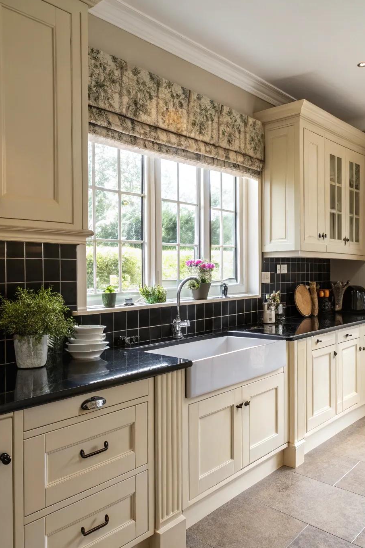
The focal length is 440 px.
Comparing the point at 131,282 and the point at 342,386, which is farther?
the point at 342,386

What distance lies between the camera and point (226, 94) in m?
3.12

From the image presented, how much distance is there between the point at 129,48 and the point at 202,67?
62cm

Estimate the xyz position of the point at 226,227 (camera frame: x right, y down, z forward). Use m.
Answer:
(0.34, -0.36, 3.37)

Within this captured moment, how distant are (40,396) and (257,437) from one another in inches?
60.5

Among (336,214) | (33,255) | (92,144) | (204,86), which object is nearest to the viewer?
(33,255)

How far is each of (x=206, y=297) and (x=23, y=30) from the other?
187cm

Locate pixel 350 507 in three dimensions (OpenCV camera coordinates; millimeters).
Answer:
(905, 1255, 2363)

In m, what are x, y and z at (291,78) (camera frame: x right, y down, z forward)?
(0.81, -1.45, 3.22)

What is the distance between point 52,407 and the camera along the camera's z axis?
1.45m

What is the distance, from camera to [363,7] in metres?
2.32

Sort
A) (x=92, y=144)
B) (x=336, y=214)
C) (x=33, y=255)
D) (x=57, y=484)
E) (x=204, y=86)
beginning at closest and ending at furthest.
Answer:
(x=57, y=484)
(x=33, y=255)
(x=92, y=144)
(x=204, y=86)
(x=336, y=214)

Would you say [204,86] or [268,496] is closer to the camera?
[268,496]

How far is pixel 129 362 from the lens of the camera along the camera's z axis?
190 cm

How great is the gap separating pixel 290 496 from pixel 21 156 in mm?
2228

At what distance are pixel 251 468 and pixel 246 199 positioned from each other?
6.45 ft

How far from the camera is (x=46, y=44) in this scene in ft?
5.79

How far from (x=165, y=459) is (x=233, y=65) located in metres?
2.52

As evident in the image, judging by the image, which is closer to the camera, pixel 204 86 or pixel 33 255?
pixel 33 255

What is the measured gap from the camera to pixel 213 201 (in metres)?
3.25

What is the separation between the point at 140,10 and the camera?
92.8 inches

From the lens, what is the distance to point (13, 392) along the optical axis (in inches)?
56.5

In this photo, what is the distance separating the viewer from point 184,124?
2688mm
